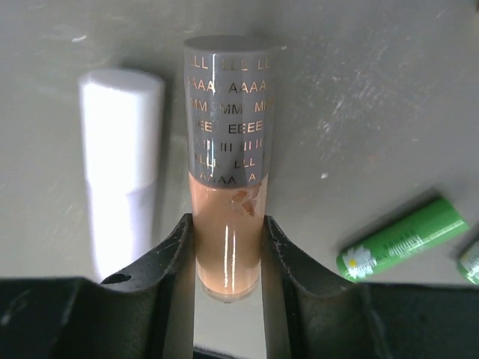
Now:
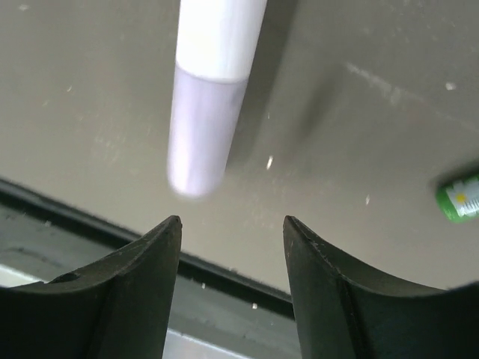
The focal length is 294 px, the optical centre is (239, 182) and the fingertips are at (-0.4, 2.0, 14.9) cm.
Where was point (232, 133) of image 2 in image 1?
[148, 223]
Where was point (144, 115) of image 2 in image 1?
[74, 205]
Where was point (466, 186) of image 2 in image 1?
[355, 252]
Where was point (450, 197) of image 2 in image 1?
[344, 262]
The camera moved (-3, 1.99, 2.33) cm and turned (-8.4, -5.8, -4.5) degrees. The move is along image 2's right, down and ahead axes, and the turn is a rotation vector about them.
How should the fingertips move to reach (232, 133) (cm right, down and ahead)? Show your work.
Same point in image 1: (148, 223)
Lens distortion: small
Without the rotation = (148, 223) rotated by (8.4, 5.8, 4.5) degrees = (179, 173)
Parallax in x = 179 - 232 = -53 px
Pixels from centre = 179 - 239 = -60 px
Depth = (focal length · move right - pixels from centre · move ahead) / parallax = (294 · (-3) - (-60) · 2.33) / (-53) = (-882 - (-139.8)) / (-53) = -742.2 / (-53) = 14.0 cm
Right of the camera = (x - centre x) · depth / focal length = (232 - 239) · 14.0 / 294 = -0.3 cm
Down from the camera = (y - centre y) · depth / focal length = (133 - 182) · 14.0 / 294 = -2.3 cm
Offset = (right, down, depth) - fingertips = (-0.3, -2.3, 14.0) - (-0.4, 2.0, 14.9) = (0.1, -4.3, -0.9) cm
Would the fingertips close on that exact spot? no
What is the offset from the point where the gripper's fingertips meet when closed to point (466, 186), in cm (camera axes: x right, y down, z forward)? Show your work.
Same point in image 1: (355, 252)
Lens distortion: small
Without the rotation = (355, 252) rotated by (8.4, 5.8, 4.5) degrees = (383, 220)
Parallax in x = 383 - 466 = -83 px
Pixels from centre = 383 - 239 = 144 px
Depth = (focal length · move right - pixels from centre · move ahead) / parallax = (294 · (-3) - 144 · 2.33) / (-83) = (-882 - 335.52) / (-83) = -1217.52 / (-83) = 14.7 cm
Right of the camera ≈ 11.5 cm
Down from the camera ≈ 0.2 cm
Offset = (right, down, depth) - fingertips = (11.5, 0.2, 14.7) - (-0.4, 2.0, 14.9) = (11.9, -1.8, -0.2) cm
Would the fingertips close on that exact spot? no
